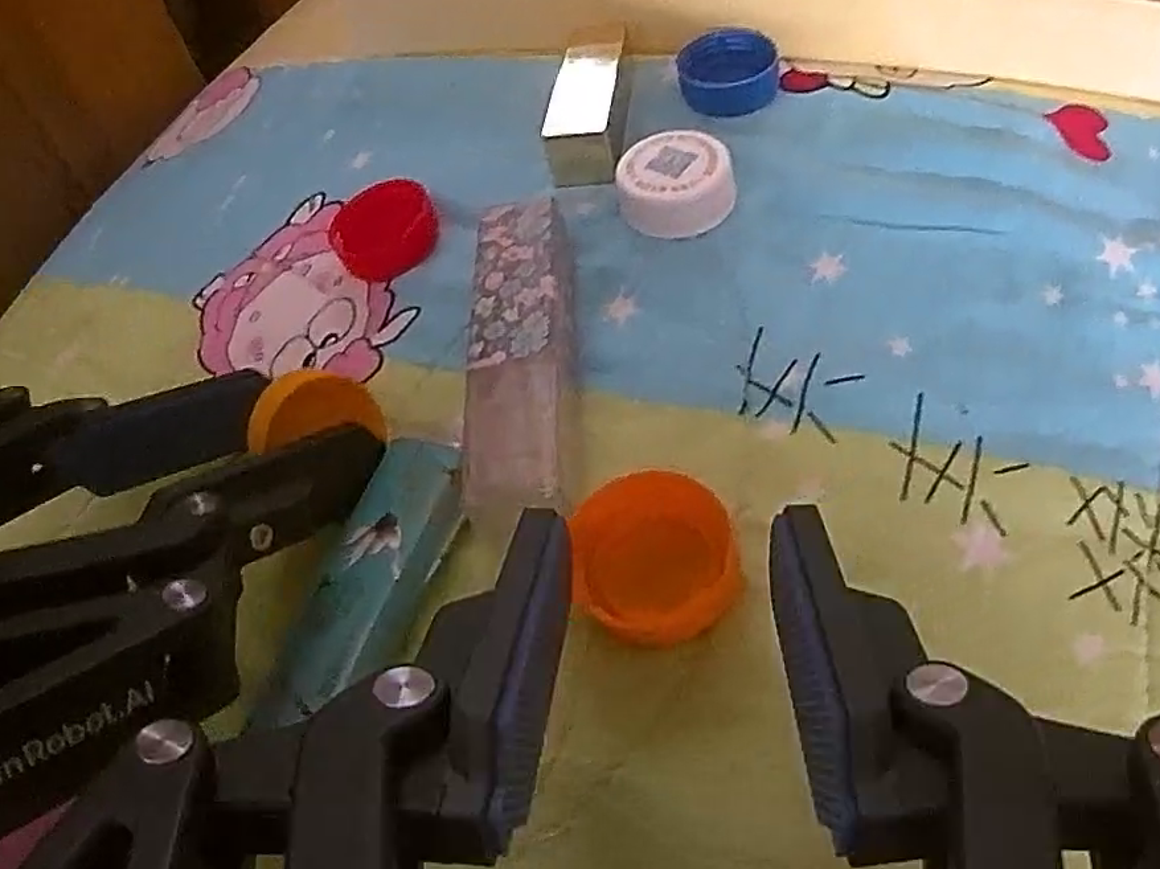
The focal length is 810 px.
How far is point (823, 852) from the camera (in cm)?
10.8
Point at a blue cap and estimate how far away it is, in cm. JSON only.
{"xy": [725, 68], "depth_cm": 24.1}
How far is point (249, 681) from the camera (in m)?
0.14
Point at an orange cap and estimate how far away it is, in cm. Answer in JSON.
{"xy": [652, 540], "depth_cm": 13.3}
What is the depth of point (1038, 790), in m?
0.06
